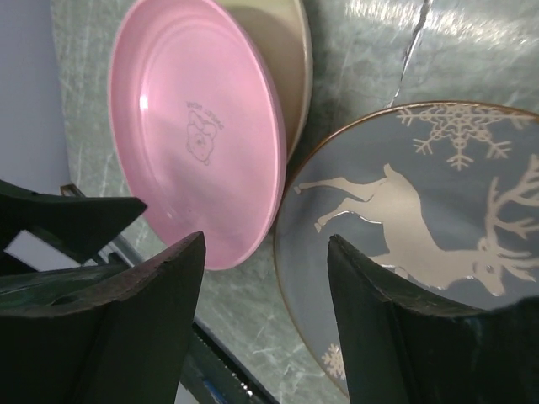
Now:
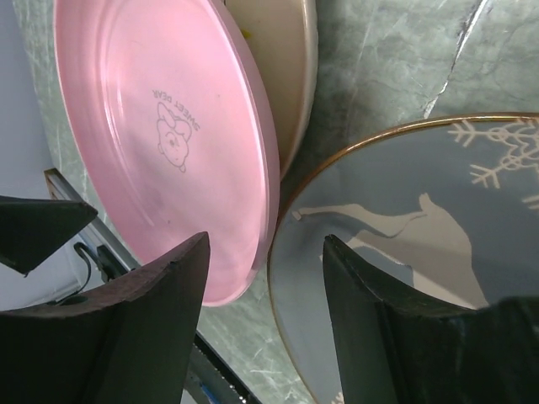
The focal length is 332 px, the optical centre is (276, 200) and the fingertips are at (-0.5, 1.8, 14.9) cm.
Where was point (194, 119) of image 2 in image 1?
[219, 122]
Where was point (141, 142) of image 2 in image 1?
[172, 144]
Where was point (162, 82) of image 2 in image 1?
[194, 95]
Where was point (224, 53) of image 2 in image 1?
[250, 67]
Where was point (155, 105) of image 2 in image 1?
[187, 113]
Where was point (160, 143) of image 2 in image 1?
[189, 143]
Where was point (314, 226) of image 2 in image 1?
[310, 199]
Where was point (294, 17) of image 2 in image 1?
[296, 46]
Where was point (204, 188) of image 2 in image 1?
[223, 177]
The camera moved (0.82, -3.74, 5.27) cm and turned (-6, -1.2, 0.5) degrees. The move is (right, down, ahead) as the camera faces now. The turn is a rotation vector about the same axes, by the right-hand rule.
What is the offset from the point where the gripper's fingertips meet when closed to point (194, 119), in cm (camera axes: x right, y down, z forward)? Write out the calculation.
In image 1: (219, 122)
Lens distortion: small
Without the rotation = (219, 122) rotated by (6, 1.2, -0.5) degrees = (224, 85)
Disparity in y = 85 − 119 = -34 px
Pixels from centre = 85 − 200 = -115 px
Depth = (focal length × move down − pixels from centre × move ahead) / disparity = (332 × (-3.74) − (-115) × 5.27) / (-34) = (-1241.68 − (-606.05)) / (-34) = -635.63 / (-34) = 18.7 cm
Right of the camera = (x − centre x) × depth / focal length = (194 − 276) × 18.7 / 332 = -4.6 cm
Down from the camera = (y − centre y) × depth / focal length = (119 − 200) × 18.7 / 332 = -4.6 cm
From the fingertips = (right, down, depth) − fingertips = (-4.6, -4.6, 18.7) − (-0.5, 1.8, 14.9) = (-4.1, -6.4, 3.8) cm
Would closing now pinch that exact spot? no
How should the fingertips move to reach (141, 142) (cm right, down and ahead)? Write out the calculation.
In image 1: (172, 144)
Lens distortion: small
Without the rotation = (172, 144) rotated by (6, 1.2, -0.5) degrees = (177, 109)
Disparity in x = 177 − 141 = 36 px
Pixels from centre = 177 − 276 = -99 px
Depth = (focal length × move right − pixels from centre × move ahead) / disparity = (332 × 0.82 − (-99) × 5.27) / 36 = (272.24 − (-521.73)) / 36 = 793.97 / 36 = 22.1 cm
Right of the camera = (x − centre x) × depth / focal length = (141 − 276) × 22.1 / 332 = -9.0 cm
Down from the camera = (y − centre y) × depth / focal length = (142 − 200) × 22.1 / 332 = -3.9 cm
From the fingertips = (right, down, depth) − fingertips = (-9.0, -3.9, 22.1) − (-0.5, 1.8, 14.9) = (-8.5, -5.7, 7.2) cm
Would closing now pinch that exact spot? no
